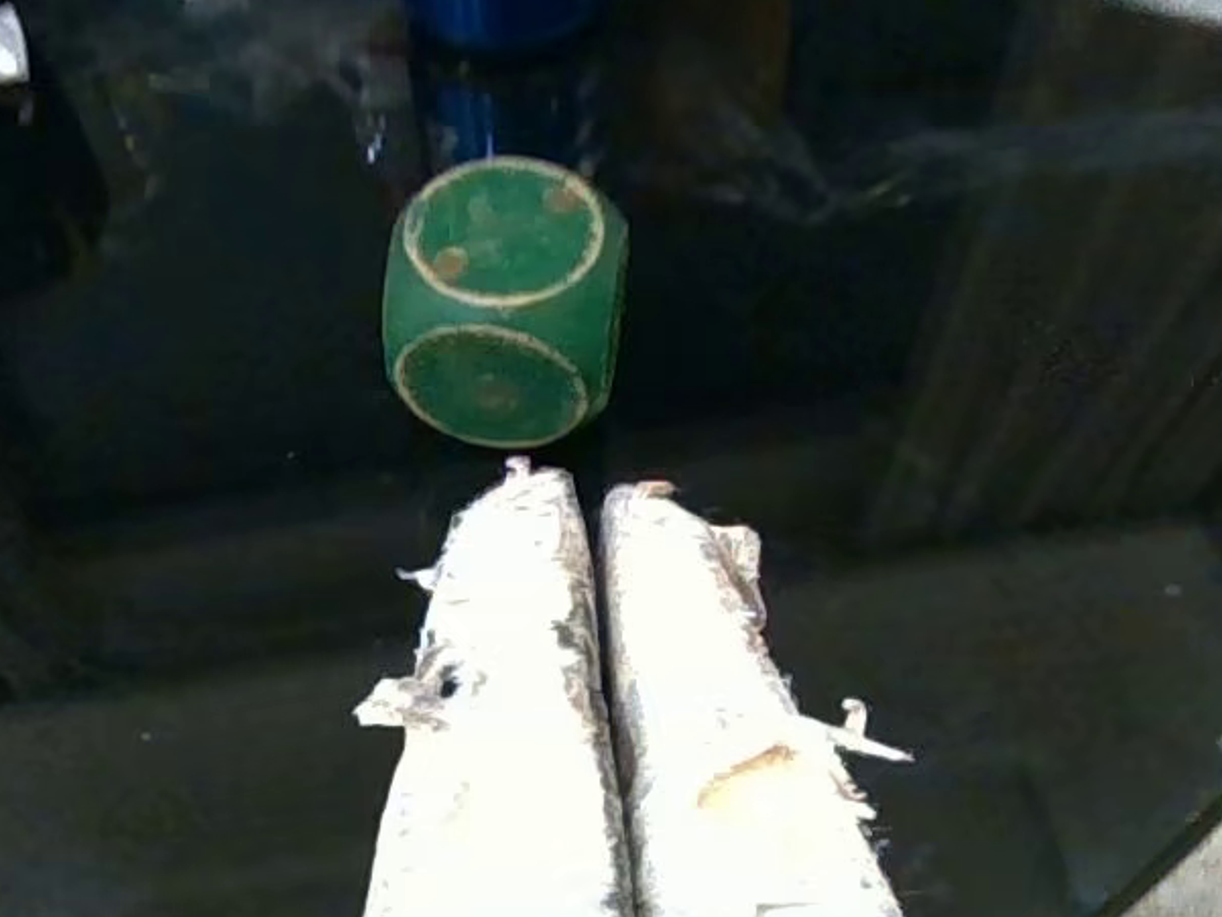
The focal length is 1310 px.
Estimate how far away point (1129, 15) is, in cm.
38.4
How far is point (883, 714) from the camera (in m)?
0.285
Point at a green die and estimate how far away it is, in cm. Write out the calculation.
Location: (501, 306)
Endpoints: (487, 444), (517, 159)
Size in the image = sqrt((517 - 487)**2 + (444 - 159)**2) = 287 px
True size ~ 6.5 cm
Distance from the camera = focal length * true size / size in the image = 1310 * 6.5 / 287 = 29.7 cm
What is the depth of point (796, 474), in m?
0.318
